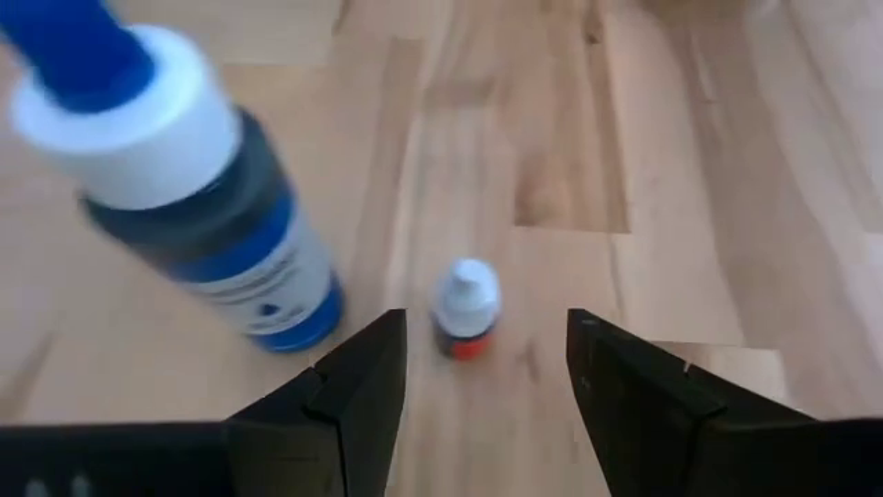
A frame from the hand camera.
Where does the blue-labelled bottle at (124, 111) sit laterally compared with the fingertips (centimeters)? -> Left 5.6 cm
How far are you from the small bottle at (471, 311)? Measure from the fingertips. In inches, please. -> 0.6 in
